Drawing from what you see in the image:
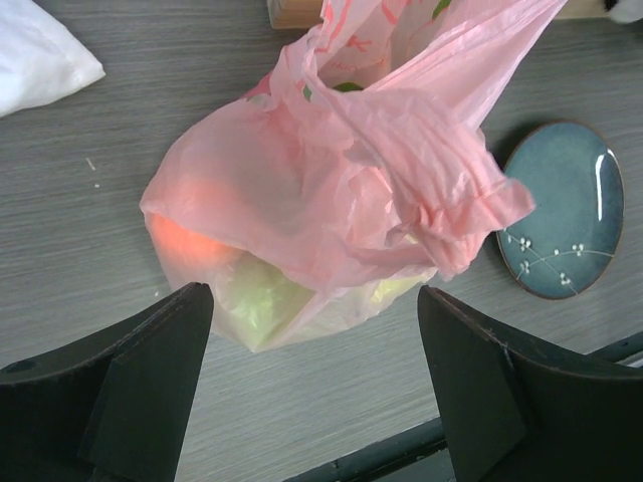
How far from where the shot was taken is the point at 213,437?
14.49 inches

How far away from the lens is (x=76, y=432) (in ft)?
0.22

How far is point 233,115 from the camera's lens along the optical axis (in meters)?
0.30

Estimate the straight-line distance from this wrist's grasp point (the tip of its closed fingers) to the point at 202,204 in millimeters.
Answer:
155

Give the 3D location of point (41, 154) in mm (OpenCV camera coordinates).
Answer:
(-220, -70, 306)

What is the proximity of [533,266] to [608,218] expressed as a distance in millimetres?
130

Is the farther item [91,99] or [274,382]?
[274,382]

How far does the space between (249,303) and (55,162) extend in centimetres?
19.3

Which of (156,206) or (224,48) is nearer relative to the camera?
(156,206)

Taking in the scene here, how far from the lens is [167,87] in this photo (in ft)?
1.09

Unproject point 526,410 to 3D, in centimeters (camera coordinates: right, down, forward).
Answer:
(3.8, 3.1, 7.3)

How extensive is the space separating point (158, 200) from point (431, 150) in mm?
212

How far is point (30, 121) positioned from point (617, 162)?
62.3cm

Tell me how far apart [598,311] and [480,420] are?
0.56 meters

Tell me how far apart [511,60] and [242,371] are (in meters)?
0.33

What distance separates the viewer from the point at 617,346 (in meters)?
0.56

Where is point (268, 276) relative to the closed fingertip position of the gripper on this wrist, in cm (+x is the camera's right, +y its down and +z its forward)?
(-3.6, 0.6, 14.3)

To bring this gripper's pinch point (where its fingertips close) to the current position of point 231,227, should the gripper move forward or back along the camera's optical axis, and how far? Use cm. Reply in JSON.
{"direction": "forward", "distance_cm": 12.1}

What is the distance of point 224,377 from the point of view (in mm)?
367

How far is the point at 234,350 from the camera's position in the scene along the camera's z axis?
0.37 m

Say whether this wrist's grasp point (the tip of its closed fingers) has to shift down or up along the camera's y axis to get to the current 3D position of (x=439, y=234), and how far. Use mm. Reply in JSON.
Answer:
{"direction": "up", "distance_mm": 21}

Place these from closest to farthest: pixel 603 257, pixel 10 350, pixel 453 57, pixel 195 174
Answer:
pixel 453 57
pixel 195 174
pixel 10 350
pixel 603 257

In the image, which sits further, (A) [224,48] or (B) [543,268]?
(B) [543,268]

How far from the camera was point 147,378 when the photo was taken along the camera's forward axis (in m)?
0.10

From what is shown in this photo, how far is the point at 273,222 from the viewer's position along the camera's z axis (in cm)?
26.8

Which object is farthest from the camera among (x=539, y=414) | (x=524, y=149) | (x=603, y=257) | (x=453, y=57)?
(x=603, y=257)

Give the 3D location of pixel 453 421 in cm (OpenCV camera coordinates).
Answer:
(3.7, 5.1, 11.1)
